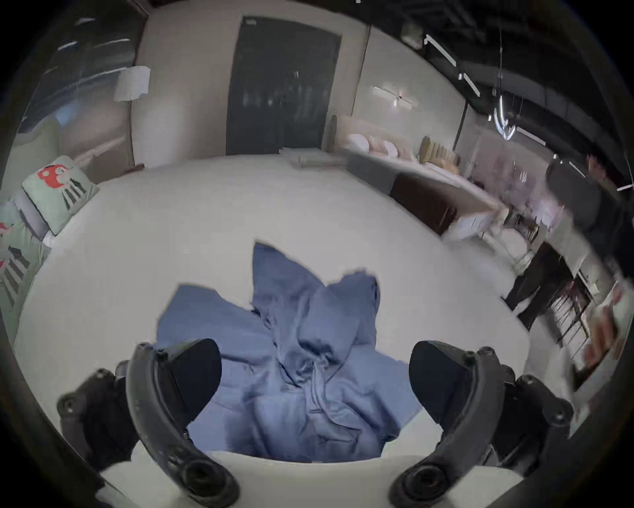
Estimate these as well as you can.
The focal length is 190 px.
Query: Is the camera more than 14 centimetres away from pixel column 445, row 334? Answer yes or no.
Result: Yes.
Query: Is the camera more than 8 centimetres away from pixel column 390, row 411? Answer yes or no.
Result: Yes.
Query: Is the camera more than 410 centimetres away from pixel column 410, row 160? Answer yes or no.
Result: No.
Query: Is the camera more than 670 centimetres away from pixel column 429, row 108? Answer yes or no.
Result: No.
